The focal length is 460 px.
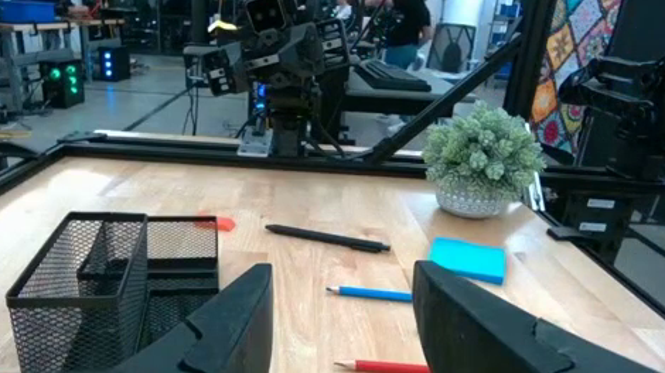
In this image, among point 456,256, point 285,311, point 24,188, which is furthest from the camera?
point 24,188

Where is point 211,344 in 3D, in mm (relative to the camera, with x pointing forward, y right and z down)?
(65, -18, 23)

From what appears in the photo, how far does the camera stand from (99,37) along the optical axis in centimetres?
445.5

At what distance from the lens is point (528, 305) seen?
438 millimetres

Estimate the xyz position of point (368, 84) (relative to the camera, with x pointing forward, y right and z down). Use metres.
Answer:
(1.288, 0.097, -0.284)

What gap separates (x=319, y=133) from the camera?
2.532 feet

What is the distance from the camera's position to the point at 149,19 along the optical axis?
4547 mm

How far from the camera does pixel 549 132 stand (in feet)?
13.16

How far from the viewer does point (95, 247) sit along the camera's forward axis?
306 millimetres

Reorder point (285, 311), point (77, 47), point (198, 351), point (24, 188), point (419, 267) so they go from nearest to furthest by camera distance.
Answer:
1. point (198, 351)
2. point (419, 267)
3. point (285, 311)
4. point (24, 188)
5. point (77, 47)

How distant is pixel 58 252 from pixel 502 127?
0.49 m

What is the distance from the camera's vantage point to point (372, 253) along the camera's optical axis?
506 mm

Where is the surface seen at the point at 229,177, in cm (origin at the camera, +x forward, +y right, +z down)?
(68.5, -15.6, -1.4)

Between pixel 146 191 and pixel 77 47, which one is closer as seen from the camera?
pixel 146 191

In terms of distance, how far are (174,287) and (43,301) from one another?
0.12m

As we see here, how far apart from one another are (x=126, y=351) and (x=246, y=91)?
15.36 inches

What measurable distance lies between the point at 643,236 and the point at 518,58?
266.2cm

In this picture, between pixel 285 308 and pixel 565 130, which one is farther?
pixel 565 130

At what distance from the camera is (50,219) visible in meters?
0.50

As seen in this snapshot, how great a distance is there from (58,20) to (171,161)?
4.01 metres

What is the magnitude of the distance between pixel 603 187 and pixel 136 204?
2.406 ft

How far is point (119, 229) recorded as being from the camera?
306mm
